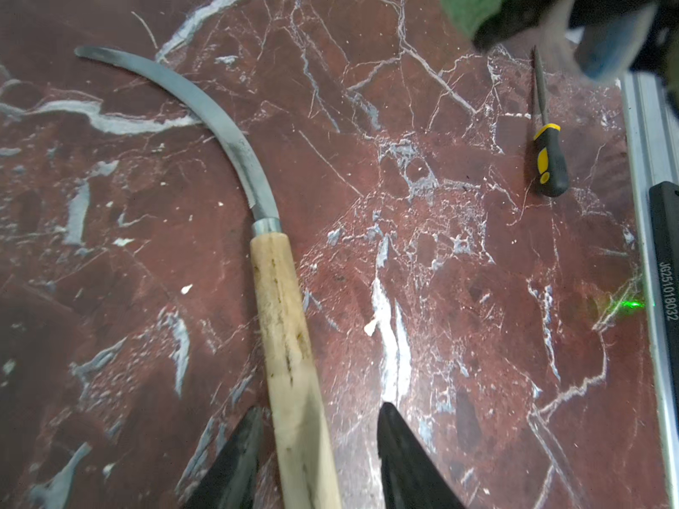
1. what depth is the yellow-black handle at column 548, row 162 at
~22.7 centimetres
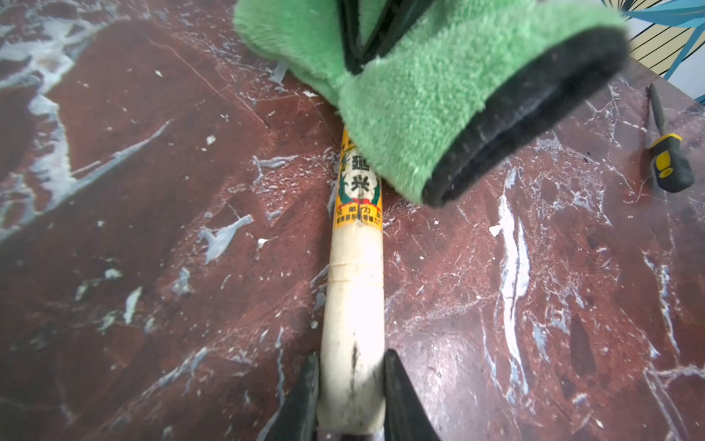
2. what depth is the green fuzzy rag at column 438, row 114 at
~8.5 centimetres
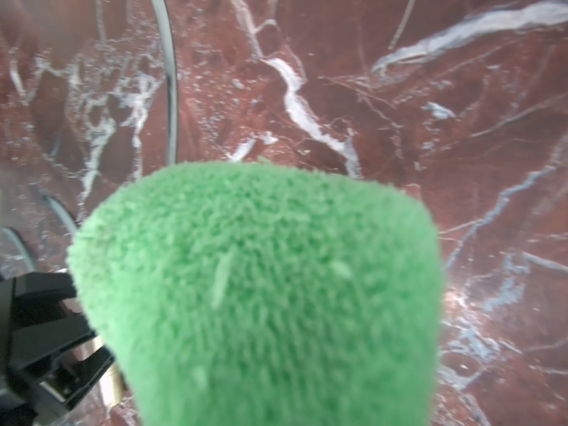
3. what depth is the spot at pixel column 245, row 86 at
~18.2 centimetres
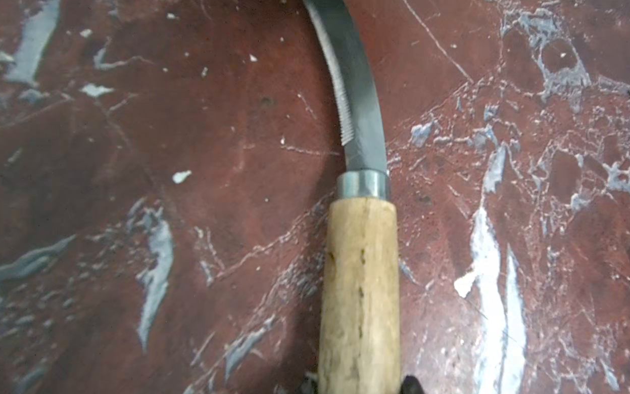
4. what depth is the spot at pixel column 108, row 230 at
~11.2 centimetres
